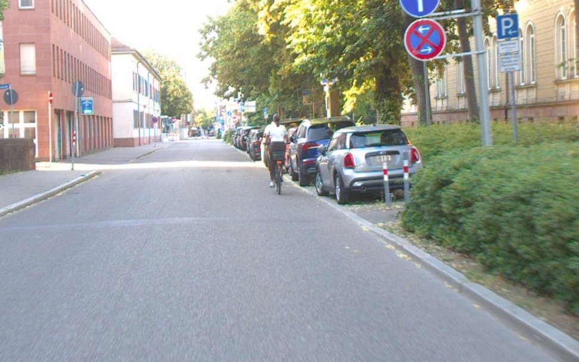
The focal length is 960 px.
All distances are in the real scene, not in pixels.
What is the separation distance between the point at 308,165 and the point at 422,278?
1453 centimetres

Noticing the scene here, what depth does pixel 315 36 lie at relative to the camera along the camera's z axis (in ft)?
121

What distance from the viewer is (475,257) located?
10.6m

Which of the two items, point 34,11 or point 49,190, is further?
point 34,11

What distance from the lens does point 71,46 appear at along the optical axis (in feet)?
175

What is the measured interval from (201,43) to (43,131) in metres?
22.2

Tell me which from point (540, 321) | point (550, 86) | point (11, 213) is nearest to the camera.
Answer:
point (540, 321)

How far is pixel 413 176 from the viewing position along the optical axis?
1522 cm

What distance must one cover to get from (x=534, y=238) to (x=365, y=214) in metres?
8.13

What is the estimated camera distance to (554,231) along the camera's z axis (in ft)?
26.0

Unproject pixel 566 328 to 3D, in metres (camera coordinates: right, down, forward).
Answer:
(2.00, 1.01, 7.18)

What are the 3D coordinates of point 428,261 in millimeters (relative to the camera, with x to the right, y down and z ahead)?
(1545, 851, 10911)

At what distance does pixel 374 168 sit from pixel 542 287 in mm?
10002

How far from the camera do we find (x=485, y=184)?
427 inches

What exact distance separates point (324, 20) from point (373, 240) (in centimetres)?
2267

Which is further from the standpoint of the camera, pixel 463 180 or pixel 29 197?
pixel 29 197

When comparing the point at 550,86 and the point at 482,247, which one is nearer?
the point at 482,247

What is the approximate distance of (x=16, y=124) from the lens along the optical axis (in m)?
45.4

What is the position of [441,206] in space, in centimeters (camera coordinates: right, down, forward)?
(191, 30, 1237)

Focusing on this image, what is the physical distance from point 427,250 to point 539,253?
3248 mm

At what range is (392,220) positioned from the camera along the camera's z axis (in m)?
15.1

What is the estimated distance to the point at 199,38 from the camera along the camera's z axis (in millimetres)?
66069

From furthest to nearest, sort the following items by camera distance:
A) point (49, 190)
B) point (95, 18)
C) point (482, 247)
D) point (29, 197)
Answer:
1. point (95, 18)
2. point (49, 190)
3. point (29, 197)
4. point (482, 247)
